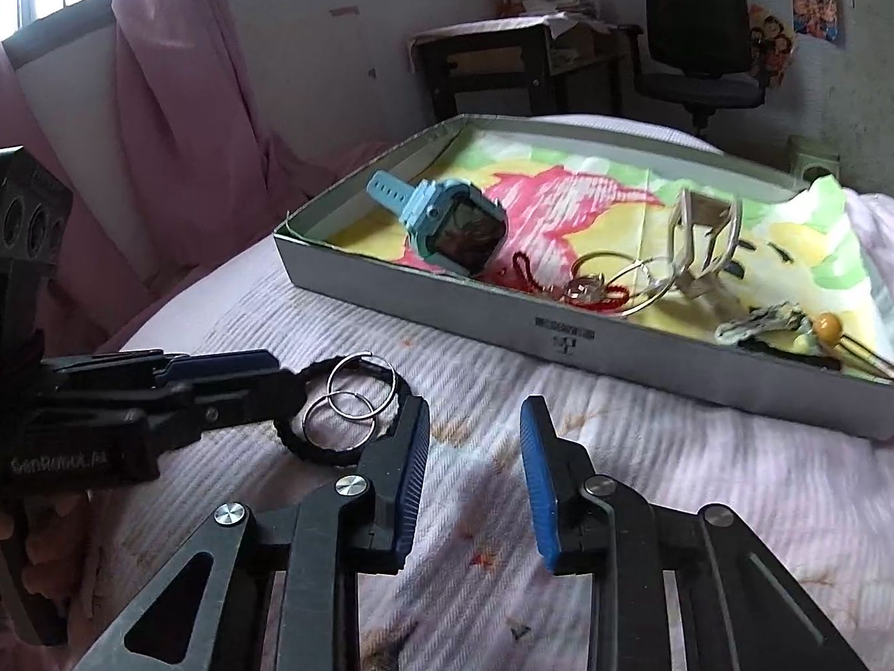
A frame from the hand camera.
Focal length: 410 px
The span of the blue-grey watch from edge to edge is 38 mm.
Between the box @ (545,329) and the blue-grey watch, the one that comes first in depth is the box.
